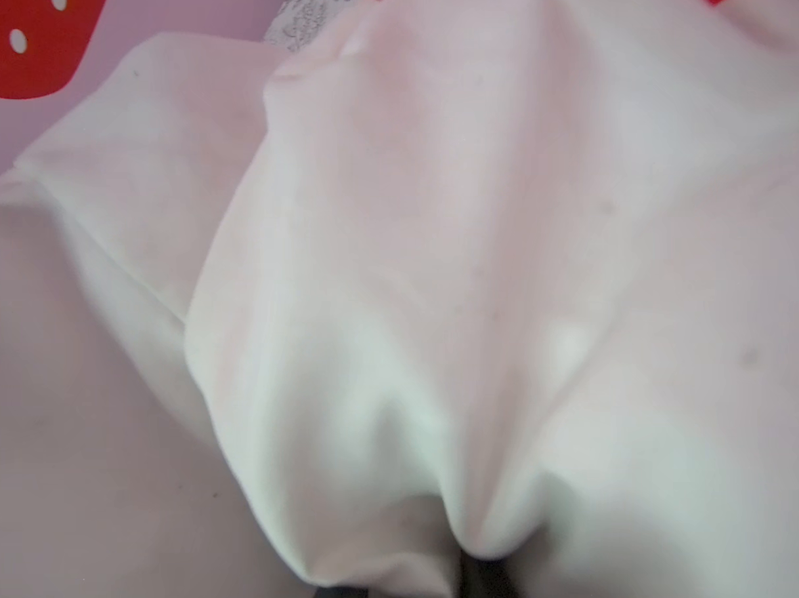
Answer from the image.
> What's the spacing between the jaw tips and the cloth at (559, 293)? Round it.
~6 centimeters
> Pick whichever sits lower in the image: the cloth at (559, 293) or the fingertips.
the fingertips
